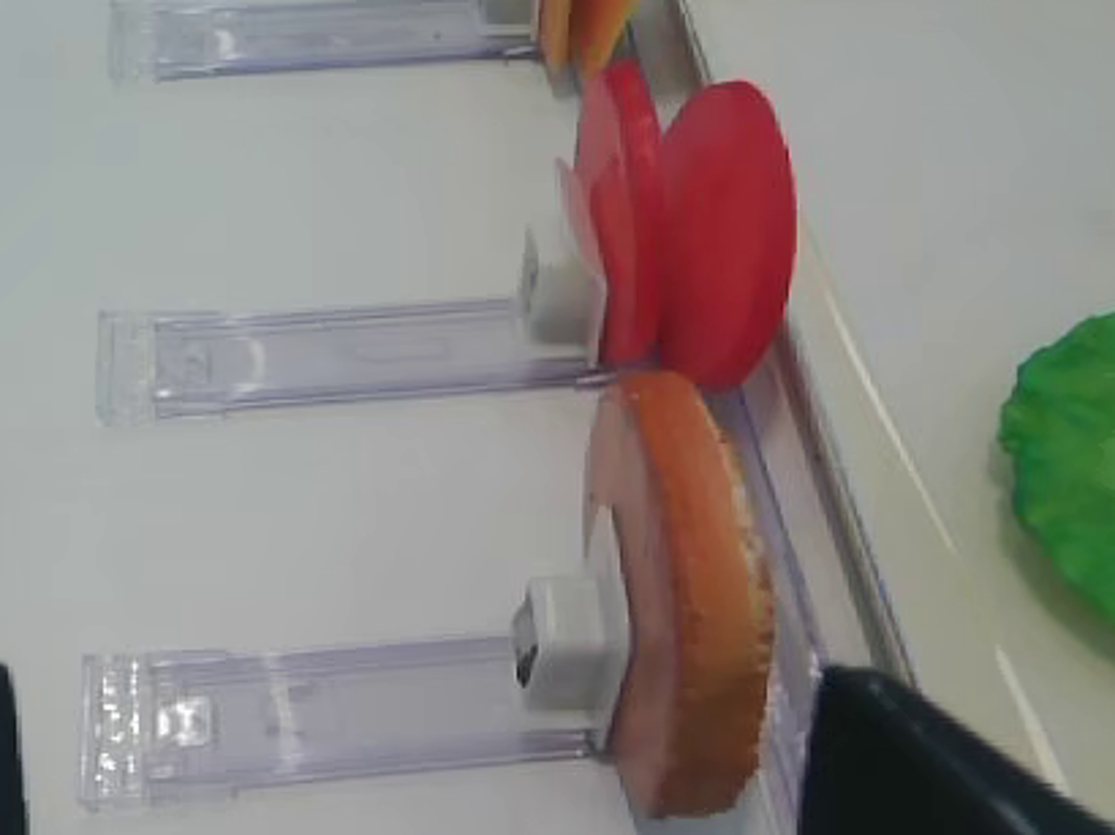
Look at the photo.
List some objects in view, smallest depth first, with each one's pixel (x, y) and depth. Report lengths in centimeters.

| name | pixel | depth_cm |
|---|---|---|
| clear plastic rail | [164, 727] | 33.0 |
| red toy tomato slice | [727, 262] | 34.0 |
| red toy tomato slice | [618, 137] | 34.4 |
| clear plastic rail | [180, 365] | 39.8 |

